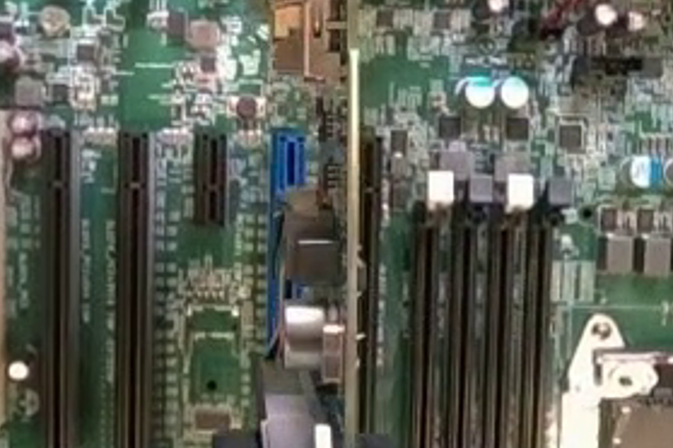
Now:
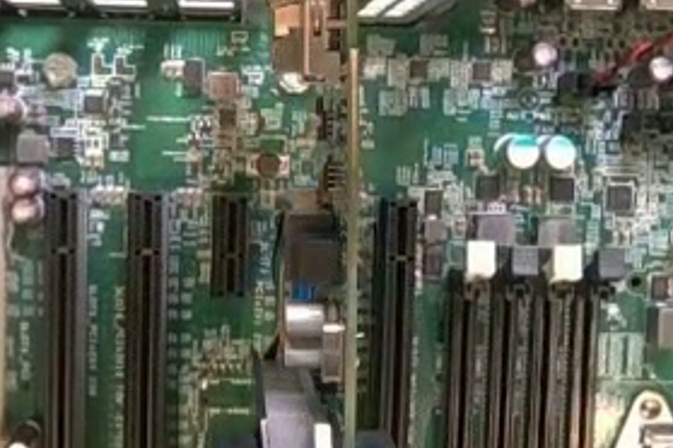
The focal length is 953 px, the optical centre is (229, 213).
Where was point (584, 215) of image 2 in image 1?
[539, 152]
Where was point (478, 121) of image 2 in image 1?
[440, 66]
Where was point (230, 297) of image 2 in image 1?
[212, 226]
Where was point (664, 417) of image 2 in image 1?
[614, 339]
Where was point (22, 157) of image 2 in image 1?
[21, 101]
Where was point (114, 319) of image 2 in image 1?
[106, 250]
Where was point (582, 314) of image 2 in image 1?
[537, 242]
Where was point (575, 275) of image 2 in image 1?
[528, 202]
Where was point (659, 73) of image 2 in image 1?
[603, 19]
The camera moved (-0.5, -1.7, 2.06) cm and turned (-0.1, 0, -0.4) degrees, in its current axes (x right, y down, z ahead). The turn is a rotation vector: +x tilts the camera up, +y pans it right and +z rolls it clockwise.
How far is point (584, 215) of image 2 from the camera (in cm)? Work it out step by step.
Same point in image 1: (539, 152)
Lens distortion: small
With the camera's turn undone = (539, 152) rotated by (0.1, 0, 0.4) degrees = (539, 152)
Parallax in y = 152 - 215 = -63 px
Pixels from centre = 152 - 213 = -61 px
Depth = (focal length * move down - pixels from centre * move ahead) / parallax = (953 * (-1.7) - (-61) * 2.06) / (-63) = (-1620.1 - (-125.66)) / (-63) = -1494.44 / (-63) = 23.7 cm
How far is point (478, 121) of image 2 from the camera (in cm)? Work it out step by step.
Same point in image 1: (440, 66)
Lens distortion: small
With the camera's turn undone = (440, 66) rotated by (0.1, 0, 0.4) degrees = (441, 66)
Parallax in y = 66 - 121 = -55 px
Pixels from centre = 66 - 213 = -147 px
Depth = (focal length * move down - pixels from centre * move ahead) / parallax = (953 * (-1.7) - (-147) * 2.06) / (-55) = (-1620.1 - (-302.82)) / (-55) = -1317.28 / (-55) = 24.0 cm
